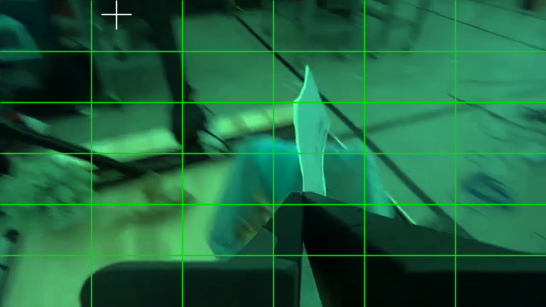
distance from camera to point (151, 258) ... 53 cm.
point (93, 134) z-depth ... 215 cm.
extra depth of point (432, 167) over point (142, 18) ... 149 cm.
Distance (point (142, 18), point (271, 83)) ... 247 cm.
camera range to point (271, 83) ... 291 cm.
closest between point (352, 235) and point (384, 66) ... Point (352, 235).
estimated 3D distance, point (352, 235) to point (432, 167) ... 224 cm.
